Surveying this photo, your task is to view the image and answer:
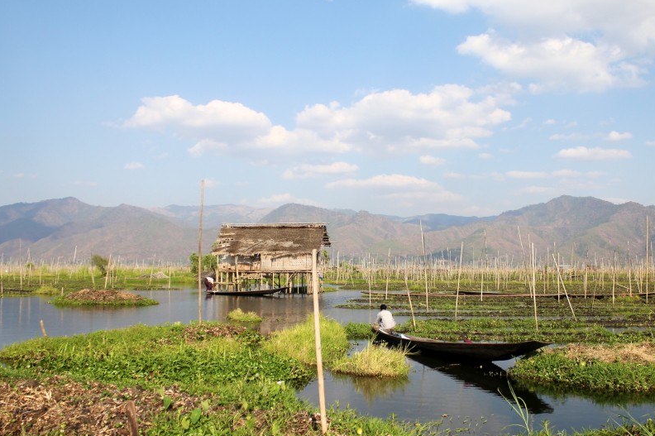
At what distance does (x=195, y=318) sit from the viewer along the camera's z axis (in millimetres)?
26601

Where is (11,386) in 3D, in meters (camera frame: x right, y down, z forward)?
(-5.72, 3.08, 10.04)

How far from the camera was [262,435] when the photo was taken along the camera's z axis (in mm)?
7553

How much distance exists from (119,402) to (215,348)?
606cm

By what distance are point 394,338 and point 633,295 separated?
27.5 meters

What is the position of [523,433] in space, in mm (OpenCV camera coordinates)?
(3205, 3529, 8591)

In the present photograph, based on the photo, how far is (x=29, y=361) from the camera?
14380 mm

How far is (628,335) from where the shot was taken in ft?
64.0

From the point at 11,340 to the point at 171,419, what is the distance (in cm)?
1410

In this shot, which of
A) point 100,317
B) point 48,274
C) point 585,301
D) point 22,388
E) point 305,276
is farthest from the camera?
point 48,274

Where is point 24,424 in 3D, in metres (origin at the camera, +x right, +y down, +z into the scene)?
(-4.68, 3.20, 8.52)

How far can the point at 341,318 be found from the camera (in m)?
26.6

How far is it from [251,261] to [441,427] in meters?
33.6

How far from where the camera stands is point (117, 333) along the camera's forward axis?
18155 millimetres

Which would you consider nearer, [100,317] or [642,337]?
[642,337]

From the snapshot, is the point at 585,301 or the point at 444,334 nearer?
the point at 444,334

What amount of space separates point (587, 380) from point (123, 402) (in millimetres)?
10363

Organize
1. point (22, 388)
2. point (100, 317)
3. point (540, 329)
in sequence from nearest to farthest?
point (22, 388), point (540, 329), point (100, 317)

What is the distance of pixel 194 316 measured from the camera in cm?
2760

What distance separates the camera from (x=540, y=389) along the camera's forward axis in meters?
12.6

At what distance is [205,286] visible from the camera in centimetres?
4837

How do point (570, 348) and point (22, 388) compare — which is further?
point (570, 348)

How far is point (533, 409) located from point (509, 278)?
59067mm
